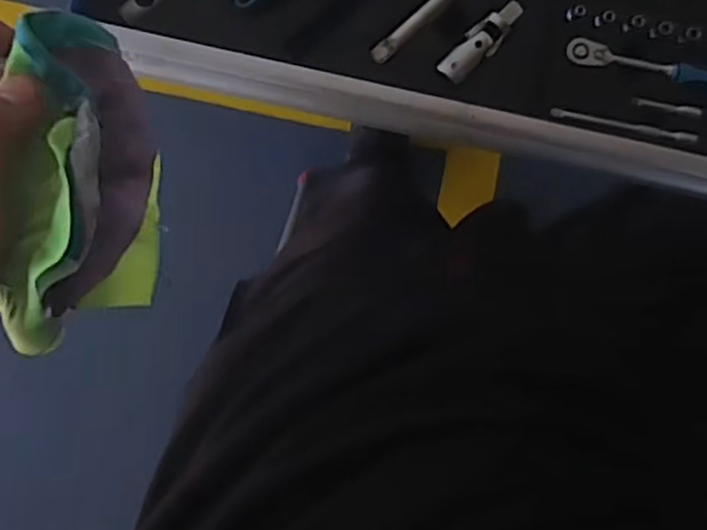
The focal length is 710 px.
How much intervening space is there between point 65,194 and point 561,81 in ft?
1.008

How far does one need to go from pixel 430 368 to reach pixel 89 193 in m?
0.211

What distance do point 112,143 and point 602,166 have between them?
0.905 ft

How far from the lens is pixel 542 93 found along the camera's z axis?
45.0 cm

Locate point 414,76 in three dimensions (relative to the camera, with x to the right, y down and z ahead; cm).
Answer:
(3.9, -12.1, 44.8)

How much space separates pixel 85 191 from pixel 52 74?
0.053 metres

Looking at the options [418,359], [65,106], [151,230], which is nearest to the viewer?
[65,106]

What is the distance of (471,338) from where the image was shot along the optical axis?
1.402 feet

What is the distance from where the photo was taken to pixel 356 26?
1.551 ft

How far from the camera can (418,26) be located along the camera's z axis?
453 millimetres

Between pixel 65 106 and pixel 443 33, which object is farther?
pixel 443 33

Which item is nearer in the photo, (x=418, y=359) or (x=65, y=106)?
(x=65, y=106)

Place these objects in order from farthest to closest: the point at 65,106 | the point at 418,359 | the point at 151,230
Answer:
the point at 418,359 → the point at 151,230 → the point at 65,106

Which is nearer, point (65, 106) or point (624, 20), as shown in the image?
point (65, 106)

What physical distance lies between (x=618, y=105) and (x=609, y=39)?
46 millimetres

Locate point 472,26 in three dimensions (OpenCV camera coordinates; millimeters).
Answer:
(78, -157, 453)

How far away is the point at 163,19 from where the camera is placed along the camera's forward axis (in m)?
0.439

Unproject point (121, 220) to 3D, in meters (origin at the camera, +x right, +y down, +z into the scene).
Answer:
(-0.107, -0.021, 0.337)

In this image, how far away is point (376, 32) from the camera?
47.2 cm

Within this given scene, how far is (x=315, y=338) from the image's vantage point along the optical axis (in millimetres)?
450

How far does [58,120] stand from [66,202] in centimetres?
3.5

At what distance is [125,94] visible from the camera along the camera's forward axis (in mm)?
343

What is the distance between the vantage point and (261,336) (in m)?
0.453
